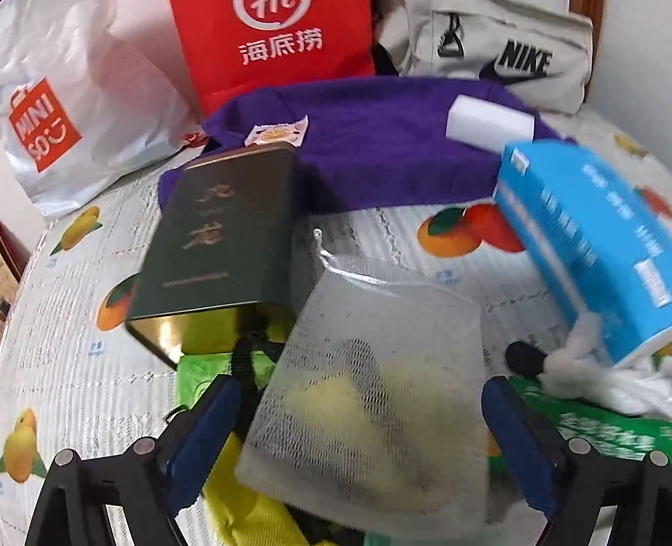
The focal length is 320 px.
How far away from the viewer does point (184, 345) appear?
0.135m

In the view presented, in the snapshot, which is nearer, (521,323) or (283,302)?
(283,302)

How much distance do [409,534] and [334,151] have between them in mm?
278

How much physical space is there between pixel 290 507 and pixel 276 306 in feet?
0.252

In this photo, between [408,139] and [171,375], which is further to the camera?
[408,139]

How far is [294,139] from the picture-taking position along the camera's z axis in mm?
296

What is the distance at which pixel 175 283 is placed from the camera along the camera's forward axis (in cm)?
12.3

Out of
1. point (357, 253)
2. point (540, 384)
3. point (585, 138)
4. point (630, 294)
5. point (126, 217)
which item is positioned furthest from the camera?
point (585, 138)

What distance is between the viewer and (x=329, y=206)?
0.226 meters

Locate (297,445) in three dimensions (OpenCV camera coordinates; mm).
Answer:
(-14, 58, 96)

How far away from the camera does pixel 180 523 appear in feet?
0.354

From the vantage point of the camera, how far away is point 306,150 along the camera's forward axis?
281 mm

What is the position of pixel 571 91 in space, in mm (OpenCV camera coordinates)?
(339, -280, 323)

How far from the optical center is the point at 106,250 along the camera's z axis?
0.801ft

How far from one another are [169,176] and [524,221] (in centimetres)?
25.3

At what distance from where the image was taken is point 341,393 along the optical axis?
4.23 inches

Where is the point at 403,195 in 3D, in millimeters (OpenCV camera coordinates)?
(48, -56, 222)

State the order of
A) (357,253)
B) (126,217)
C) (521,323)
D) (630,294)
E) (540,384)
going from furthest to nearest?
(126,217), (357,253), (521,323), (540,384), (630,294)

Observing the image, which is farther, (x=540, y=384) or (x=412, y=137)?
(x=412, y=137)

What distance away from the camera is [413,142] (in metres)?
0.279

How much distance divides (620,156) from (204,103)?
1.779 ft

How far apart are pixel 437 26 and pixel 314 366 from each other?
413 millimetres

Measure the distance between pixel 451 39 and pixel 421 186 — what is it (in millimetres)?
256
